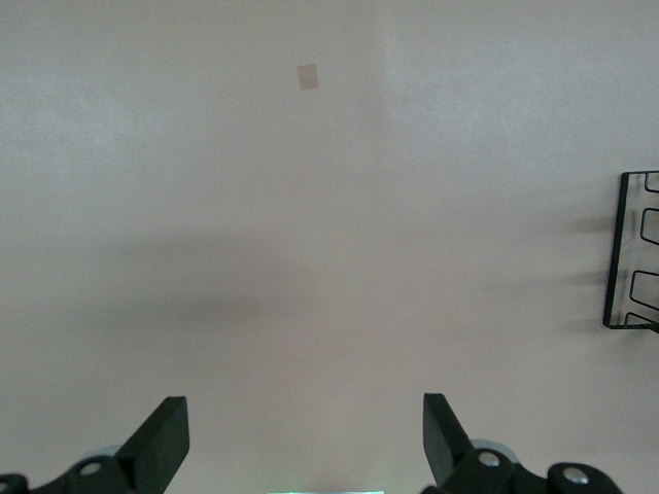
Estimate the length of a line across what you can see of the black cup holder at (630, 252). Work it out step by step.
Real size ≈ 22.9 cm
Edges: (630, 172), (630, 328)
Apparent size = 328 - 172 = 156 px
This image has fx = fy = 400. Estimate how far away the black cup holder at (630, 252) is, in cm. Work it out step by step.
Distance = focal length · real size / apparent size = 400 · 22.9 / 156 = 58.7 cm
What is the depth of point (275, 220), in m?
0.555
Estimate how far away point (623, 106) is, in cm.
52.2
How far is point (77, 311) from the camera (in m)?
0.583
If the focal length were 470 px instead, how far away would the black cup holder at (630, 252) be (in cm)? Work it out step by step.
Distance = focal length · real size / apparent size = 470 · 22.9 / 156 = 69.0 cm
